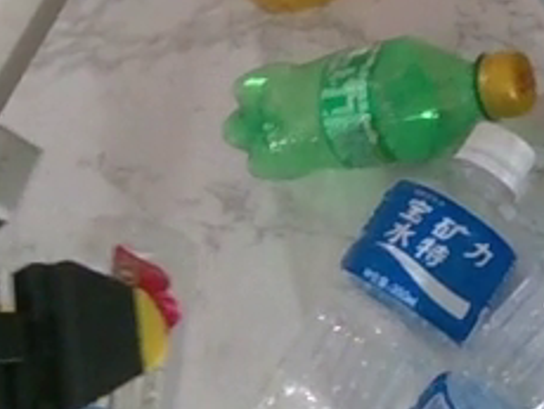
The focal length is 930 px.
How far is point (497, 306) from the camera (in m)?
0.351
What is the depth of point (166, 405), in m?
0.487
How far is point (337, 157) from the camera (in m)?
0.437
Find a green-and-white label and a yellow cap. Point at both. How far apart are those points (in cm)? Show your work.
Green-and-white label: at (348, 131), depth ≈ 42.7 cm
Yellow cap: at (507, 79), depth ≈ 41.2 cm
Gap in the image plane ≈ 7.3 cm
Depth gap = 42.7 - 41.2 = 1.5 cm
Distance = √(gap in the image plane² + depth gap²) = √(7.3² + 1.5²) = 7.5 cm
